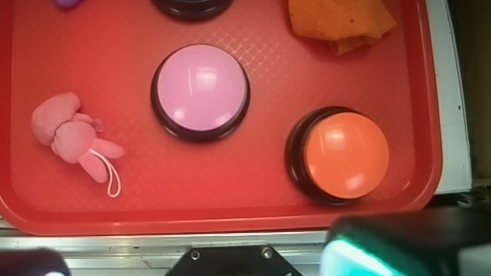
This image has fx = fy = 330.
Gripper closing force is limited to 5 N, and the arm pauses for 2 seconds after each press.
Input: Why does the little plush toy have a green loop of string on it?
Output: The loop is white, not green.
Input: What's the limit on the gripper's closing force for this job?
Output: 5 N
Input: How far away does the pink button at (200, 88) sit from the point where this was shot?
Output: approx. 26.3 centimeters
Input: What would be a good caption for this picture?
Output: A robot gripper hovers by a tray holding round push buttons, a plush toy and a piece of cloth.
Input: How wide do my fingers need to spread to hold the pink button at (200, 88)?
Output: approx. 7.6 centimeters
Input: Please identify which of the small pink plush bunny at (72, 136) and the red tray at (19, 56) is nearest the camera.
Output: the small pink plush bunny
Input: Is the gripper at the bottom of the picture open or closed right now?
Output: It looks open.
